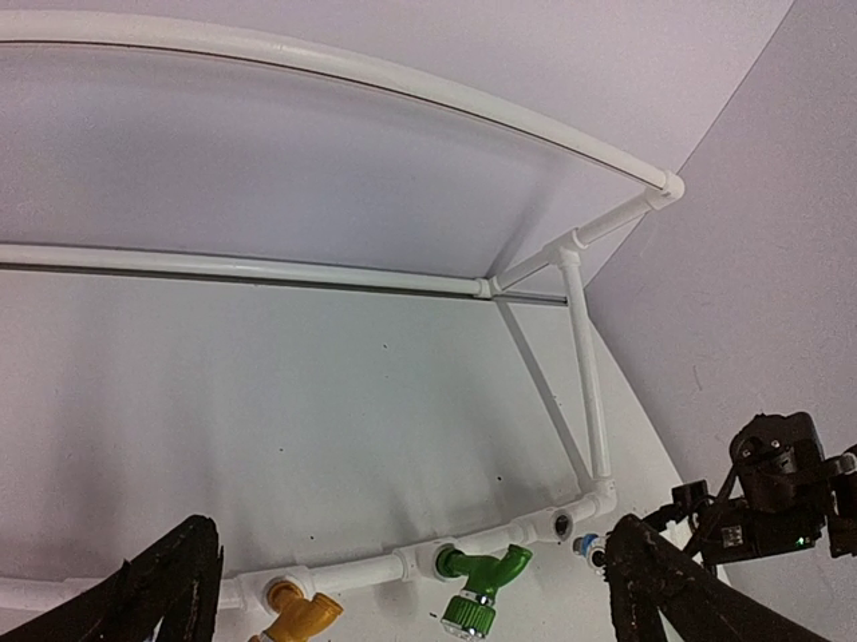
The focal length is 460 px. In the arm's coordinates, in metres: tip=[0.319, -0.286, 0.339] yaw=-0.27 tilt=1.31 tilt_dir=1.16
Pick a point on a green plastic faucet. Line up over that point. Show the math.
Green plastic faucet: pixel (469, 615)
Spot straight below the gripper: (243, 638)
Offset right in the picture ≈ 0.148 m
Offset up in the picture ≈ 0.025 m
Picture right, in the arm's axes = (cos(yaw), sin(yaw)) = (cos(-0.27), sin(-0.27)) = (0.964, -0.267)
Picture up, in the arm's axes = (-sin(yaw), cos(yaw)) = (0.267, 0.964)
Move = offset right · picture right + offset up · picture up = 0.148 · (0.964, -0.267) + 0.025 · (0.267, 0.964) = (0.149, -0.015) m
New position = tip + move = (0.319, -0.286) + (0.149, -0.015) = (0.468, -0.301) m
Distance to move = √(0.149² + (-0.015)²) = 0.150 m
Lined up already (within 0.02 m)? 0.150 ≥ 0.02, so no
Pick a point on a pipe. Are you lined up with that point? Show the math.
Pipe: pixel (423, 86)
Spot straight below the gripper: (243, 638)
Offset right in the picture ≈ -0.004 m
Offset up in the picture ≈ 0.296 m
Picture right, in the arm's axes = (cos(yaw), sin(yaw)) = (cos(-0.27), sin(-0.27)) = (0.964, -0.267)
Picture up, in the arm's axes = (-sin(yaw), cos(yaw)) = (0.267, 0.964)
Move = offset right · picture right + offset up · picture up = -0.004 · (0.964, -0.267) + 0.296 · (0.267, 0.964) = (0.075, 0.286) m
New position = tip + move = (0.319, -0.286) + (0.075, 0.286) = (0.394, 0.000) m
Distance to move = √(0.075² + 0.286²) = 0.296 m
Lined up (within 0.02 m)? 0.296 ≥ 0.02, so no
